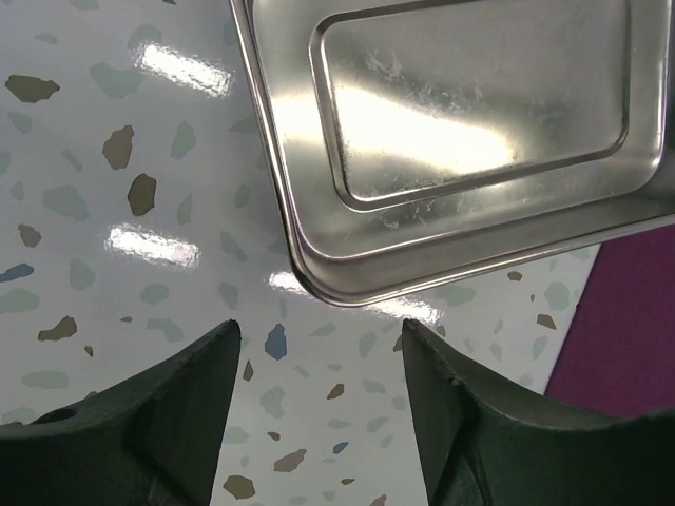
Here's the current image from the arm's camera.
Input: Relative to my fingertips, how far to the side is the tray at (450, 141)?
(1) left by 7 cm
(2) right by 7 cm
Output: 2
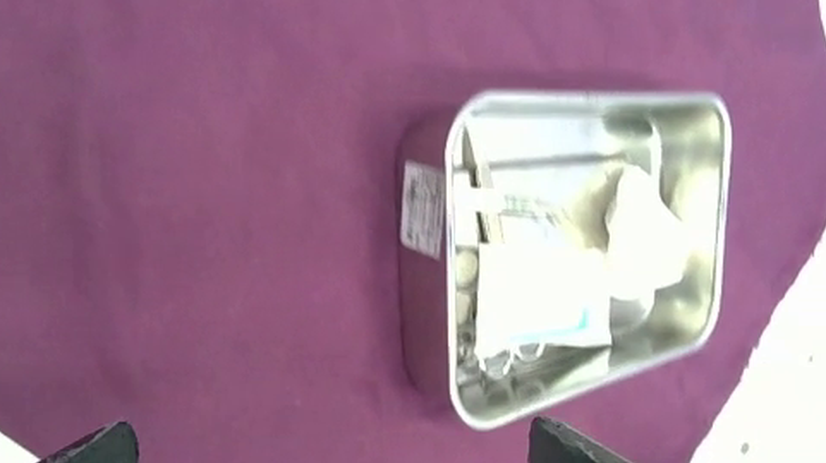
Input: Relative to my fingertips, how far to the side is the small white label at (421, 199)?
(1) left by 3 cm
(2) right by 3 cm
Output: 2
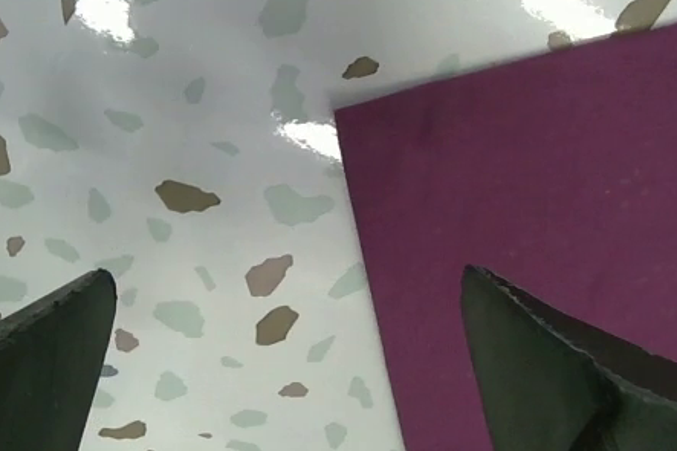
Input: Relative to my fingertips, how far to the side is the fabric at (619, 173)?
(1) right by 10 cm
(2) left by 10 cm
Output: 1
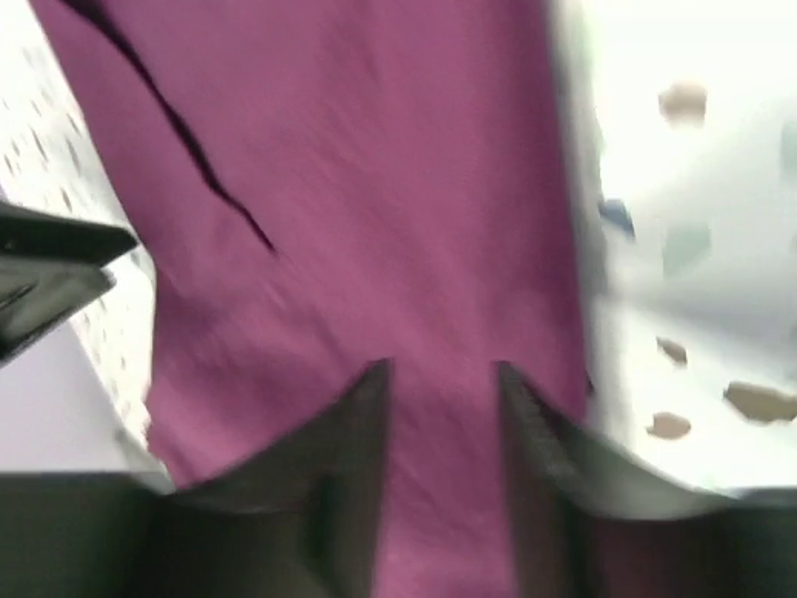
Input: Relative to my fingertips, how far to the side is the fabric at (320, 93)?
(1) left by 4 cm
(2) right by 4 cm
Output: 1
